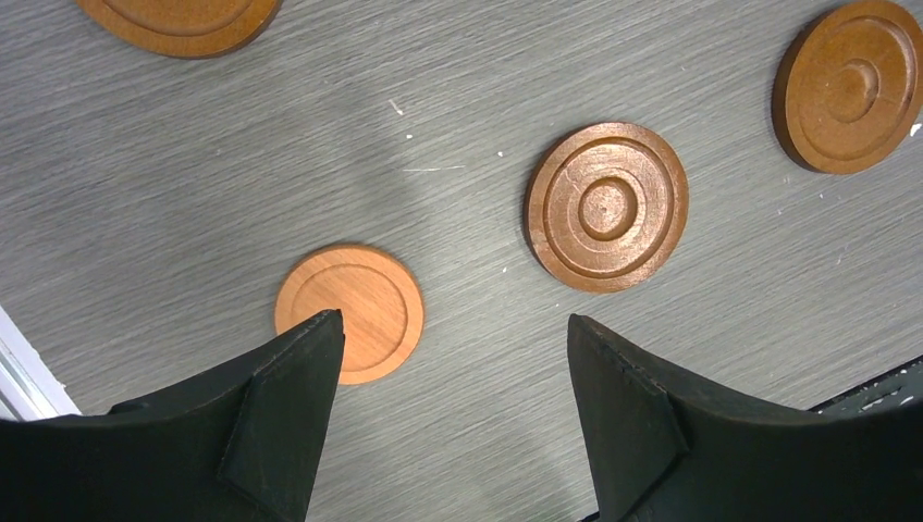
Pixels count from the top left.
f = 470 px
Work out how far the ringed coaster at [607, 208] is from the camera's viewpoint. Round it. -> About 12 inches from the camera.
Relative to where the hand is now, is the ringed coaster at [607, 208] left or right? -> My answer: right.
